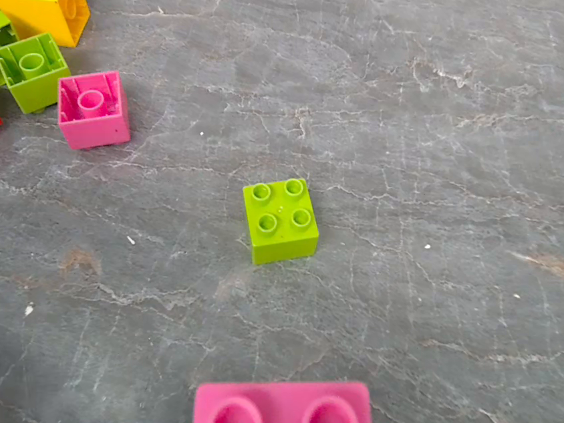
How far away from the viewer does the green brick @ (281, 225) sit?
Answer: 211 mm
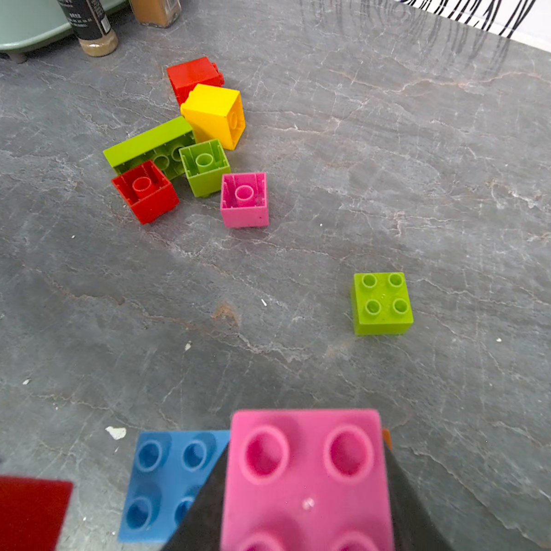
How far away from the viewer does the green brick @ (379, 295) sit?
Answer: 186 mm
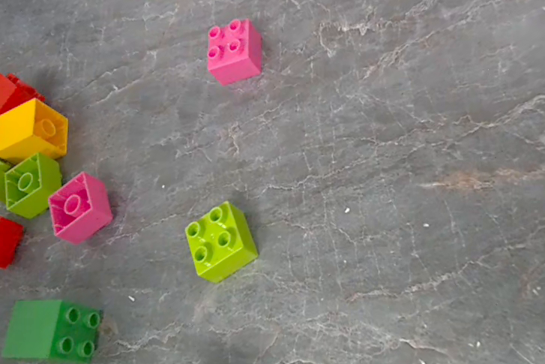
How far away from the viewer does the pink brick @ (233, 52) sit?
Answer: 337 mm
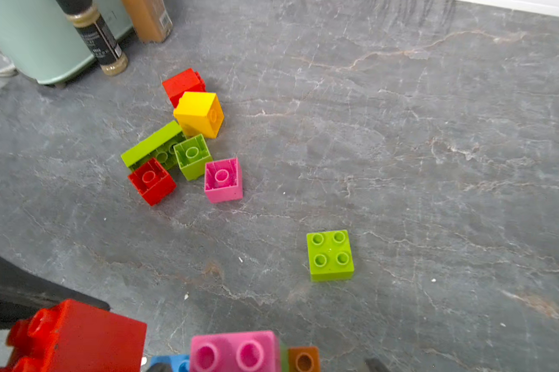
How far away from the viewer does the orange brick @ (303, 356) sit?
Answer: 122 mm
